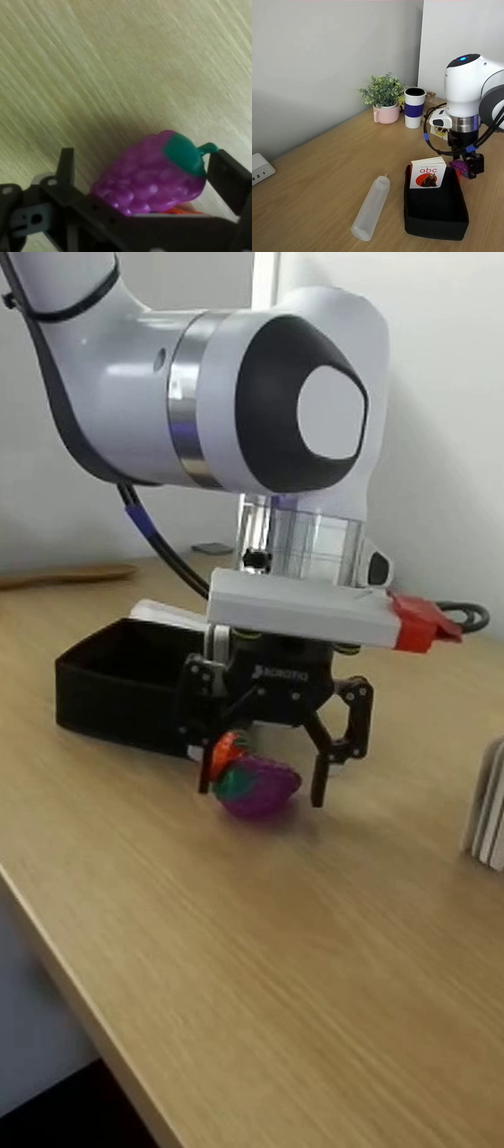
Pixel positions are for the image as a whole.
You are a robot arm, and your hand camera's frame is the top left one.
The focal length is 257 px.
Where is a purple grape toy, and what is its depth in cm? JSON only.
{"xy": [148, 171], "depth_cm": 13.6}
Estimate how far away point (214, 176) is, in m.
0.155
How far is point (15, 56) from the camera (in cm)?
16.1
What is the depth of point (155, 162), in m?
0.136
